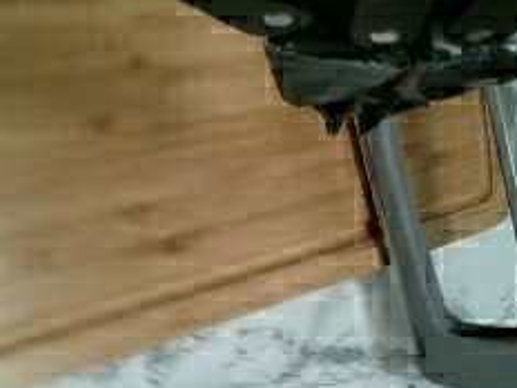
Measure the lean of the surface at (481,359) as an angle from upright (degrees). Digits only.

26

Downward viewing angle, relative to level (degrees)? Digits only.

55

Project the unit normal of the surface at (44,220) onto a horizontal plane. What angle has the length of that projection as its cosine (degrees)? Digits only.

87

